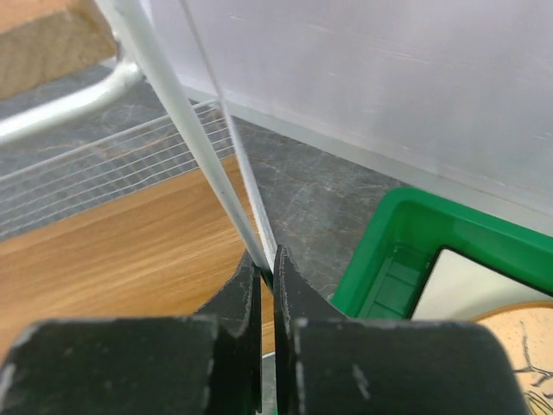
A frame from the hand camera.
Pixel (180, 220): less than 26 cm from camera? no
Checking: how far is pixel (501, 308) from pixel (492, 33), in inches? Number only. 6.5
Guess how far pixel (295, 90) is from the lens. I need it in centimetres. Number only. 33.0
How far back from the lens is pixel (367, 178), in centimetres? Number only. 31.6
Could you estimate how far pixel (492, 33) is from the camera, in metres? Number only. 0.196
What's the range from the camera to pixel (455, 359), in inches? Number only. 1.2
